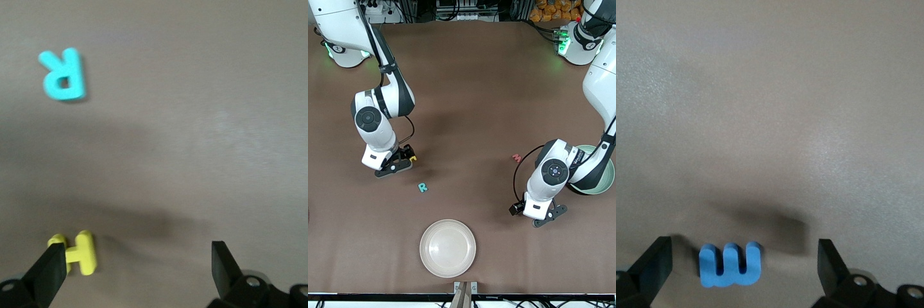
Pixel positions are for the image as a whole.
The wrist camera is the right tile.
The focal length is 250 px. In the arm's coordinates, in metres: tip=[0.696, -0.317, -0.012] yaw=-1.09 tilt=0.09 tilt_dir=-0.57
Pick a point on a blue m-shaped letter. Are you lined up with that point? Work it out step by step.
Blue m-shaped letter: pixel (731, 264)
Where the gripper would land: (745, 250)
Gap right in the image ≈ -0.009 m
Gap up in the image ≈ -0.001 m
Image right, in the arm's axes = (cos(yaw), sin(yaw)) = (cos(-1.09), sin(-1.09)) = (0.462, -0.887)
Image up, in the arm's axes = (-sin(yaw), cos(yaw)) = (0.887, 0.462)
Move = gap right * image right + gap up * image up = -0.009 * (0.462, -0.887) + (-0.001) * (0.887, 0.462) = (-0.005, 0.008) m
Target = tip + move = (0.696, -0.317) + (-0.005, 0.008) = (0.691, -0.309) m
Length of the move = sqrt((-0.005)^2 + 0.008^2) = 0.009 m
Lined up (within 0.02 m)? 0.009 < 0.02, so yes
